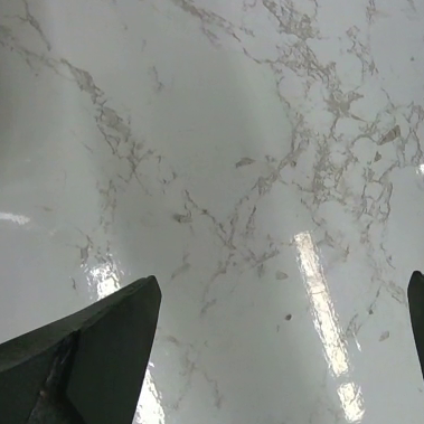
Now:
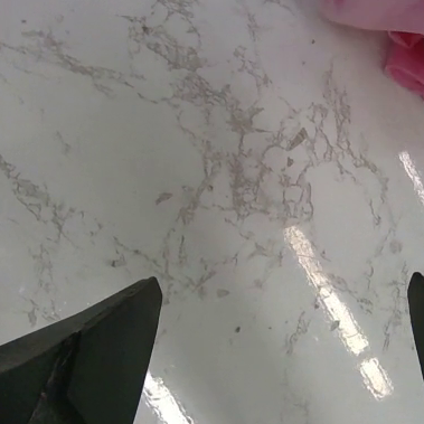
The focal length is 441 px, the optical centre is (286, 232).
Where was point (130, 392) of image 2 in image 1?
on the gripper
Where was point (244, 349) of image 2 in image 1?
[289, 339]
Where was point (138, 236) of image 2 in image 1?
[210, 196]
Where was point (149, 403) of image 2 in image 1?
[180, 374]
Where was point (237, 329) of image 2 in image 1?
[288, 317]
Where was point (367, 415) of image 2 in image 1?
out of view
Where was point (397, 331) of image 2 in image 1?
out of view
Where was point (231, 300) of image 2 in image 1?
[288, 285]
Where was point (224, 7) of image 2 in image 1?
out of view
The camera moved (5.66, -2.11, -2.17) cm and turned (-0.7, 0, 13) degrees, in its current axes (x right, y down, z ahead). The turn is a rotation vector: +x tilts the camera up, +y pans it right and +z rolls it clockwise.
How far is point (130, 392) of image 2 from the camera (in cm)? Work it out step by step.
In image 1: it moves with the camera, so can't triangulate
Estimated depth ≈ 12.2 cm
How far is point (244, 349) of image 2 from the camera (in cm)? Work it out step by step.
In image 1: (289, 339)
Lens distortion: small
Without the rotation = (289, 339) rotated by (0.7, 0, -13) degrees = (312, 330)
Disparity in x = 312 − 244 = 68 px
Pixels from centre = 312 − 286 = 26 px
Depth = (focal length × move right − pixels from centre × move ahead) ÷ disparity = (441 × 5.66 − 26 × (-2.17)) ÷ 68 = (2496.06 − (-56.42)) ÷ 68 = 2552.48 ÷ 68 = 37.5 cm
